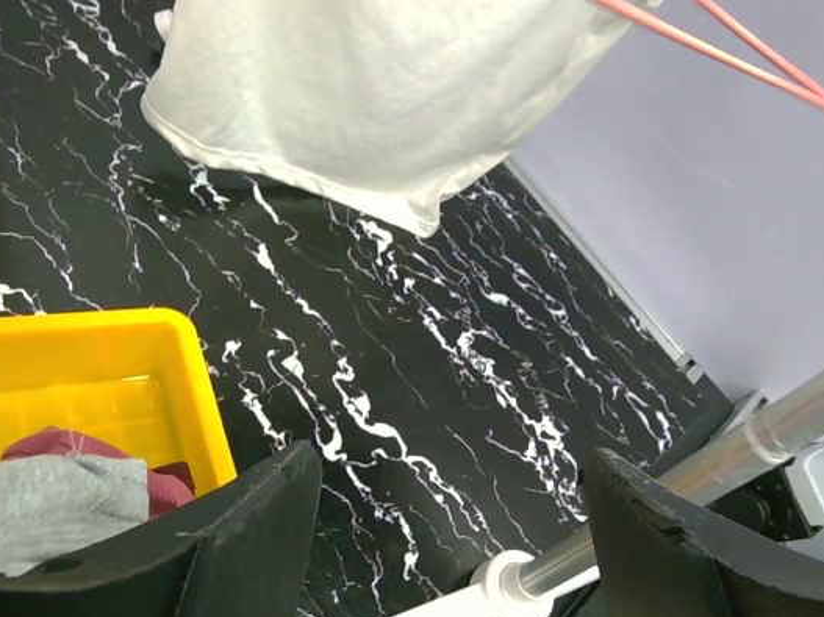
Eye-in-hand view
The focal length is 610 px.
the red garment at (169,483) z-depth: 12.0 in.
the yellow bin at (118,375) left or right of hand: Left.
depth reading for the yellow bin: 15.8 in.
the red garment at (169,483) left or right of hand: Left.
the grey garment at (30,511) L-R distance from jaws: 4.7 in left.
